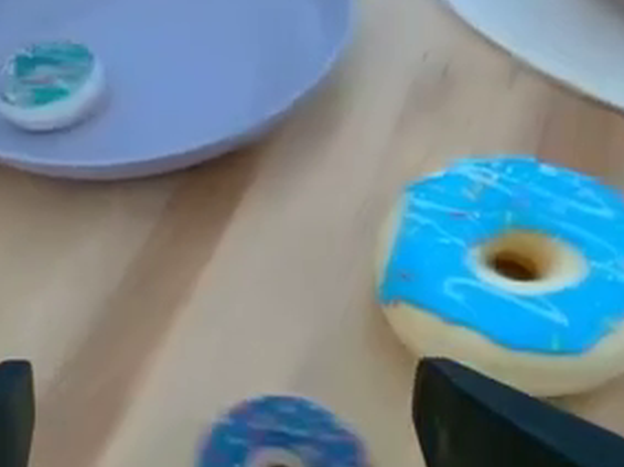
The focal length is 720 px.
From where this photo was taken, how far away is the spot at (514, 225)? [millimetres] 228 mm
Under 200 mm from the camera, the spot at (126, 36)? no
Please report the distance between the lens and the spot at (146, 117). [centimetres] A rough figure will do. 29 cm
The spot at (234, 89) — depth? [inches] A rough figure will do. 12 in
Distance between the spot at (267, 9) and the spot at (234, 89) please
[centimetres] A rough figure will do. 6 cm
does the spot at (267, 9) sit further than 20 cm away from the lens yes
